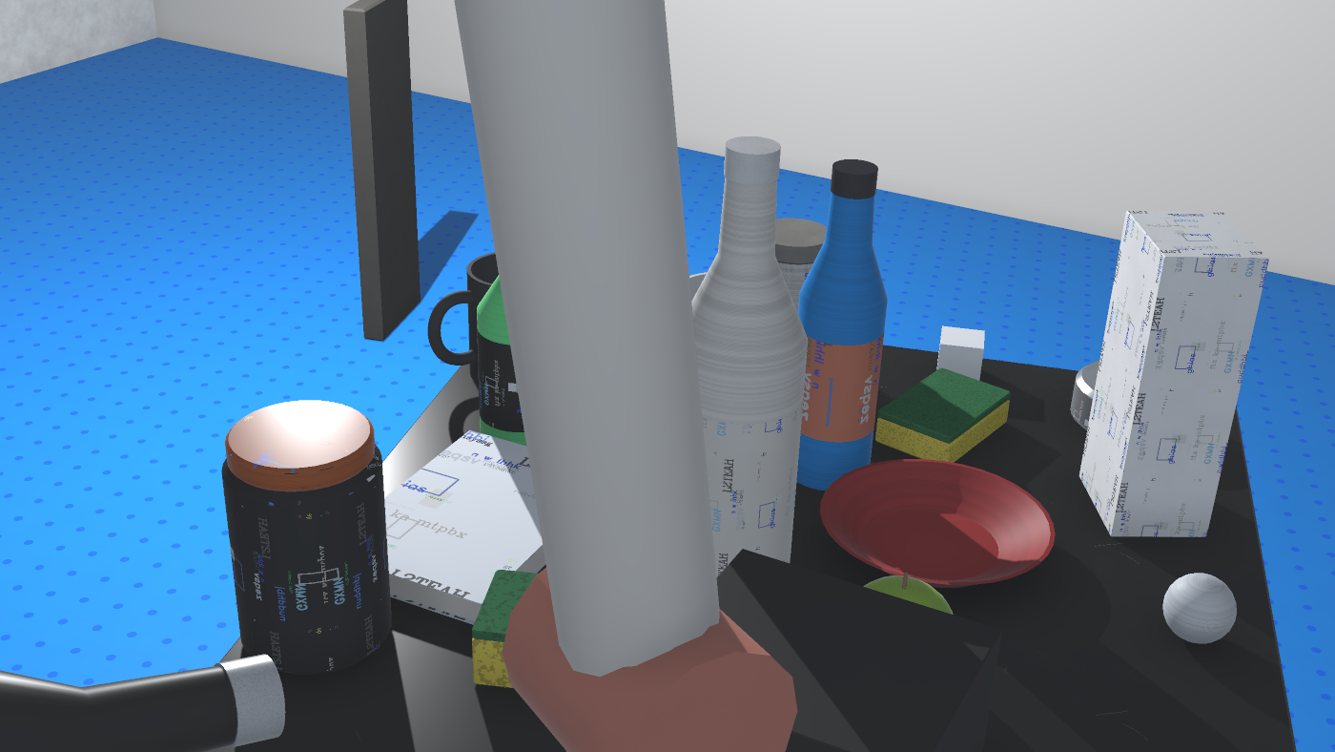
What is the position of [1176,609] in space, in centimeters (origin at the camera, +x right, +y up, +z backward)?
(30.8, -14.1, -94.3)

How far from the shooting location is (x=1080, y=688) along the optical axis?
3.002ft

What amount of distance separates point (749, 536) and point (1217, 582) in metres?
0.288

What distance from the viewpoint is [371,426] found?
885 millimetres

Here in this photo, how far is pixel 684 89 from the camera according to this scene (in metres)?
3.888

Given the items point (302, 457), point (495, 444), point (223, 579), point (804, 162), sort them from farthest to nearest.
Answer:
point (804, 162) → point (223, 579) → point (495, 444) → point (302, 457)

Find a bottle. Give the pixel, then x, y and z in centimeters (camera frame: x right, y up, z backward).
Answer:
[842, 333], at (11.8, 2.9, -104.7)

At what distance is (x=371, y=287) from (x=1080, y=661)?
6.938 feet

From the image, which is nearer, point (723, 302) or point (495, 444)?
point (723, 302)

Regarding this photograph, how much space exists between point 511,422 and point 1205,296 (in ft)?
1.586

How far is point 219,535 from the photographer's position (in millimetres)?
2322

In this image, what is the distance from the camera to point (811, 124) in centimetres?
375.5

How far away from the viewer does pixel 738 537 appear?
91.1cm

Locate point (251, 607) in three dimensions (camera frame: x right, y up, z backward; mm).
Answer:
(-237, -131, -886)

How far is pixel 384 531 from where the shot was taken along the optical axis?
90.3 cm

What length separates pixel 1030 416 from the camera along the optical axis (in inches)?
47.74

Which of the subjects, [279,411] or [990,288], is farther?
[990,288]

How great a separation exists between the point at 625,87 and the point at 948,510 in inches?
25.38

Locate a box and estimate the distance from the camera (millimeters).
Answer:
[1170,371], 1005 millimeters
